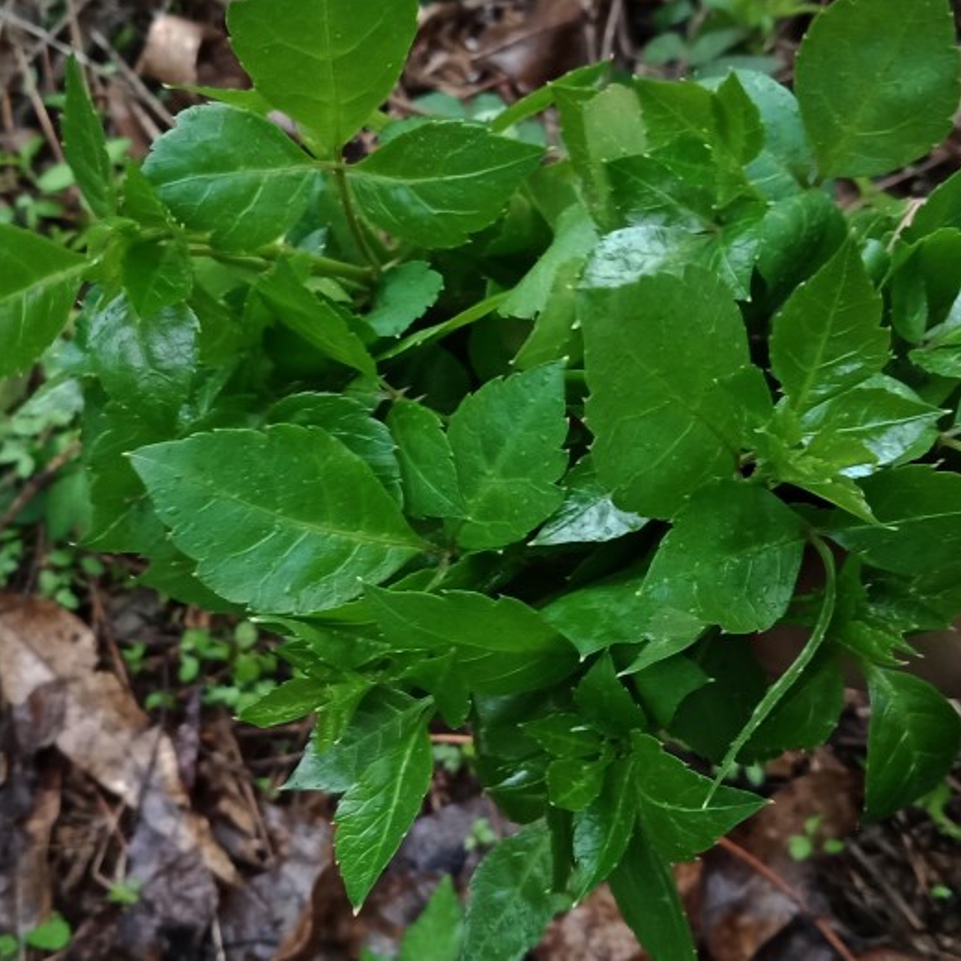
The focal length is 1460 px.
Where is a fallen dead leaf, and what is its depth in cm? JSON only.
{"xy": [97, 725], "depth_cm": 32.6}
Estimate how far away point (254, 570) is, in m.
0.17
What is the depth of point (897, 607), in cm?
17.9
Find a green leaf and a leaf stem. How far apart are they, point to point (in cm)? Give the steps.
Green leaf: pixel (276, 514), depth ~ 17.4 cm
Leaf stem: pixel (793, 666), depth ~ 16.7 cm
Difference across the image ~ 6.3 cm
Depth difference = 17.4 - 16.7 = 0.7 cm
Distance = sqrt(difference across the image**2 + depth difference**2) = sqrt(6.3**2 + 0.7**2) = 6.3 cm
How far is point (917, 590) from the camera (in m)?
0.18
